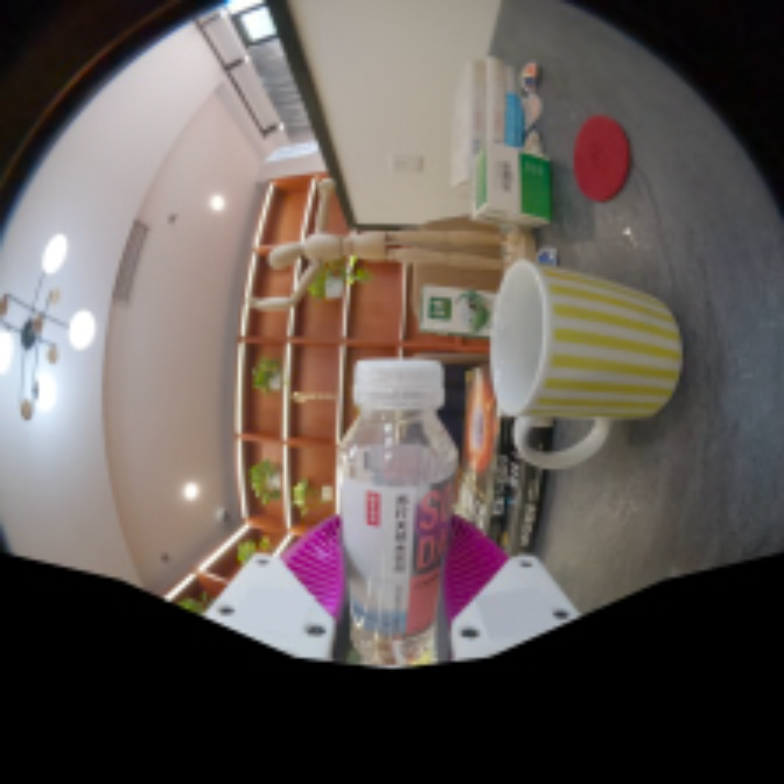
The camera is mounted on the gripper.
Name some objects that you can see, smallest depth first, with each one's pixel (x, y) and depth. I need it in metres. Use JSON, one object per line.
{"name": "yellow striped mug", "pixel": [579, 344], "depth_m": 0.105}
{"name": "green and white box", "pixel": [512, 187], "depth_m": 0.243}
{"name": "green and white box", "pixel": [442, 309], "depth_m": 0.336}
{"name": "green potted plant", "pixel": [201, 607], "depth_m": 1.154}
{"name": "green potted plant", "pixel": [246, 551], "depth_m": 1.975}
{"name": "green potted plant", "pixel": [334, 278], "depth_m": 2.243}
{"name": "green potted plant", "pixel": [267, 376], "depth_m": 2.299}
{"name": "green potted plant", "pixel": [264, 477], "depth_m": 2.325}
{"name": "orange shelving unit", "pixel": [320, 344], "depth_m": 2.449}

